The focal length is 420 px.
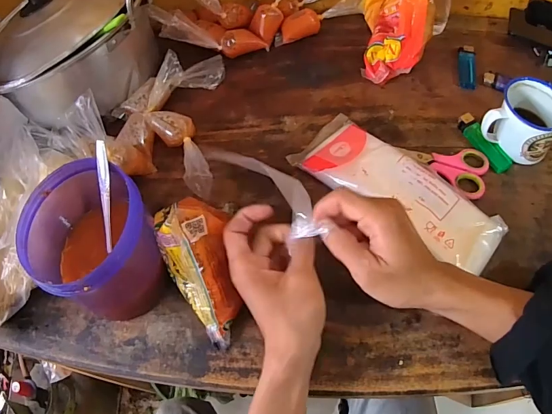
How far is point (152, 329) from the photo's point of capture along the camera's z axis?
1.237 feet

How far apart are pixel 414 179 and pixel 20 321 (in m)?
0.450

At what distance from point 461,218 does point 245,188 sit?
0.721 feet

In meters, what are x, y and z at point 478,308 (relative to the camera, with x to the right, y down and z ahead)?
(0.155, 0.078, 0.287)

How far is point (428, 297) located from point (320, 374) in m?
0.115

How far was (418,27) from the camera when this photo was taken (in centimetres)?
44.7

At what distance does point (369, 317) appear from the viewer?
0.356 metres

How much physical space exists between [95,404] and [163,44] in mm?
891

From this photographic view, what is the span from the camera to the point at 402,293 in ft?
0.968

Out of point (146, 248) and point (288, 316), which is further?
point (146, 248)

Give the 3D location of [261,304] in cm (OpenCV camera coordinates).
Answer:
(-1.1, 7.3, 30.7)

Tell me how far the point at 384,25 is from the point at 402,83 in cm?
8.6

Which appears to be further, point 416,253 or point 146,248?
point 146,248

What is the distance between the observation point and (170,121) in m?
0.460

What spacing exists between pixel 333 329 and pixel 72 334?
265mm

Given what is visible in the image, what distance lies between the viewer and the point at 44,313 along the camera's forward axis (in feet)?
1.306

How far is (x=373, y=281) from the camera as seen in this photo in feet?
0.976

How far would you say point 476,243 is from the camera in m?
0.355

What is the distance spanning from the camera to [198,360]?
1.176 ft

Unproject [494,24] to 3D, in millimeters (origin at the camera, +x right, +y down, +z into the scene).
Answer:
(332, -274, 528)
